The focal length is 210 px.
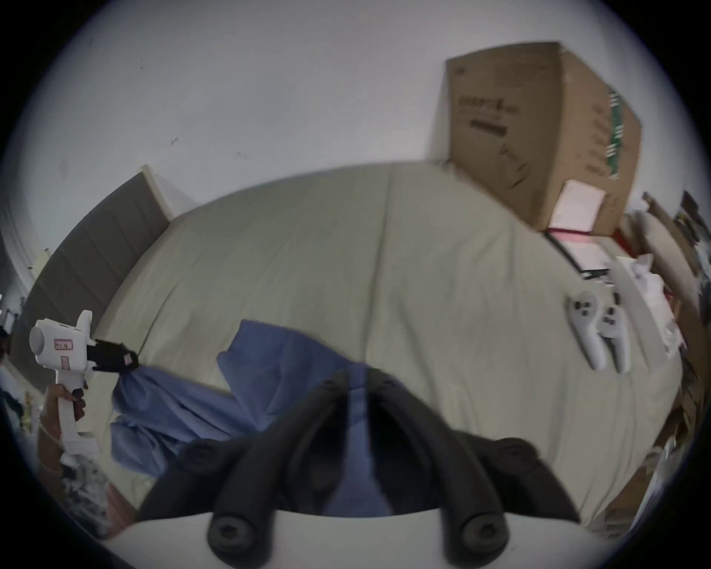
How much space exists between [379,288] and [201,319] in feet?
1.086

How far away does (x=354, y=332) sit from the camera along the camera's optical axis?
0.275 metres

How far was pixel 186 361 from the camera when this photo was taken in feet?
0.872

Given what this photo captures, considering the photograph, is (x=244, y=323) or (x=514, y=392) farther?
(x=244, y=323)

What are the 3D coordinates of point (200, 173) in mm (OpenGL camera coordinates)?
(-761, 545, -750)

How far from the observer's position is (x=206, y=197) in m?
0.848

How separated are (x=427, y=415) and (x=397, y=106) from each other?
0.972m

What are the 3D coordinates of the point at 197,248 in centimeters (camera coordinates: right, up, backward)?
(-48.2, 11.0, -51.7)

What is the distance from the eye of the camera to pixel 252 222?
21.69 inches

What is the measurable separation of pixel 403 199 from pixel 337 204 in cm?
17.7

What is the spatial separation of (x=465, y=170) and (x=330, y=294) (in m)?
0.752

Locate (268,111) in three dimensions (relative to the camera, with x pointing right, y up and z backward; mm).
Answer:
(-354, 703, -615)

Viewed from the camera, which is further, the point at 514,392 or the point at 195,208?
the point at 195,208

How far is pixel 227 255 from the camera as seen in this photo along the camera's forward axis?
45.2cm

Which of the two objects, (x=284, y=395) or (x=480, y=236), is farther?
(x=480, y=236)

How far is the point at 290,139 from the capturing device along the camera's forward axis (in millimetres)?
719

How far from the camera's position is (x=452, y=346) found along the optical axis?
241mm

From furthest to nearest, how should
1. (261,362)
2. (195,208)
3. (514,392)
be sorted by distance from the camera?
1. (195,208)
2. (261,362)
3. (514,392)

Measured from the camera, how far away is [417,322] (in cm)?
27.2

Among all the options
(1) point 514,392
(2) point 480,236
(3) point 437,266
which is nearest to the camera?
(1) point 514,392

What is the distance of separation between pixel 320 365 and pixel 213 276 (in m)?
0.342

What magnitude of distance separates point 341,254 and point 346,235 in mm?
60

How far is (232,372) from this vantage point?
9.70 inches
